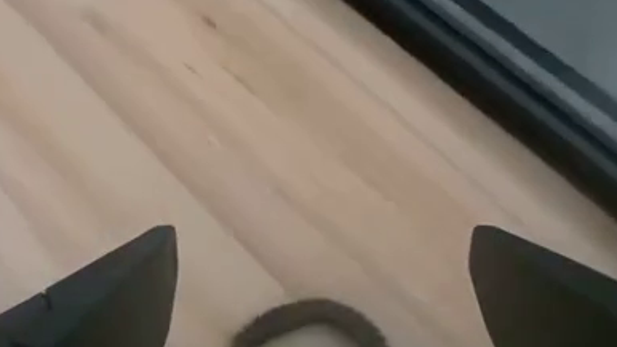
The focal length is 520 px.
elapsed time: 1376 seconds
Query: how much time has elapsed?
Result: 1376 seconds
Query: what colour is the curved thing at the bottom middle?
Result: dark brown or black
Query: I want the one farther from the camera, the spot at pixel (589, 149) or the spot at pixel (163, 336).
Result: the spot at pixel (589, 149)
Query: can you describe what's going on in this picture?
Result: it's a close, slightly blurry view of a pale wooden surface with diagonal grain, with dark gripper fingers poking in at the lower left and right. a dark curved thing sits at the bottom middle, partly cut off. something with a black edge and a grey area fills the top right corner.
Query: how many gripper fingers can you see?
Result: two
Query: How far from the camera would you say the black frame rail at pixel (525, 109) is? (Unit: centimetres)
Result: 25.2cm
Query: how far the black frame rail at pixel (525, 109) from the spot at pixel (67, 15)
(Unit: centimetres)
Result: 22.7cm
